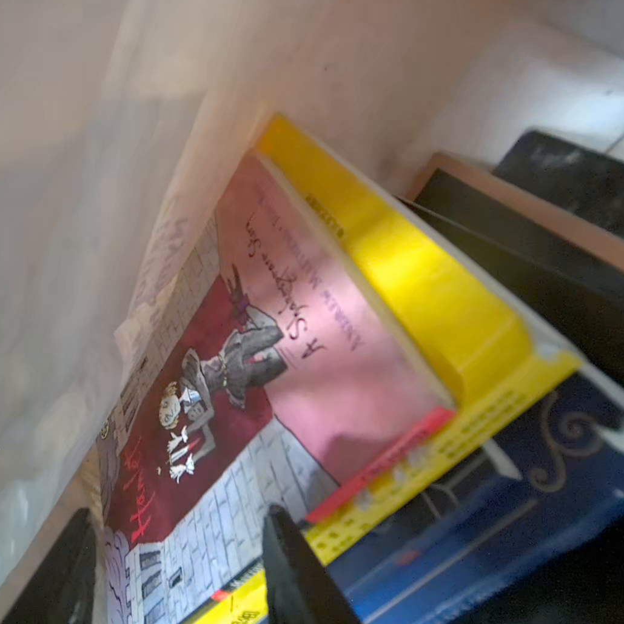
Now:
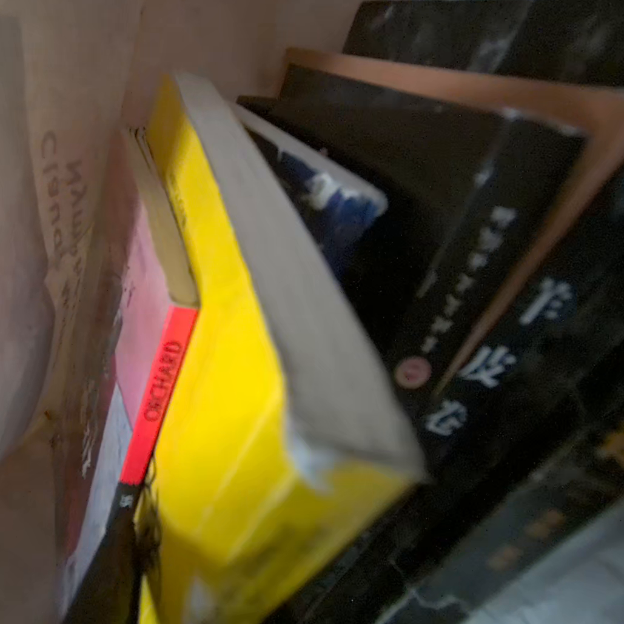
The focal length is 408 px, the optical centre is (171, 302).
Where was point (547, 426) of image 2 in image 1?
moved
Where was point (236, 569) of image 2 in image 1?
moved
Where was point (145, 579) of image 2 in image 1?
moved
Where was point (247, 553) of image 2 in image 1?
moved
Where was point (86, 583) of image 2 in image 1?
on the gripper
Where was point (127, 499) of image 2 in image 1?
moved
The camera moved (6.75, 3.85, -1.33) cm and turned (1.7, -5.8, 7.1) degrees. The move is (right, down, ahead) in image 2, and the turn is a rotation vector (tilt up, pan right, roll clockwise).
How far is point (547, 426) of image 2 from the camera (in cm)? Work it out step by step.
In image 1: it moved, so can't triangulate
Depth ≈ 7.2 cm
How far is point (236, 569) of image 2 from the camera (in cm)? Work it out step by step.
In image 1: it moved, so can't triangulate
Depth ≈ 5.4 cm
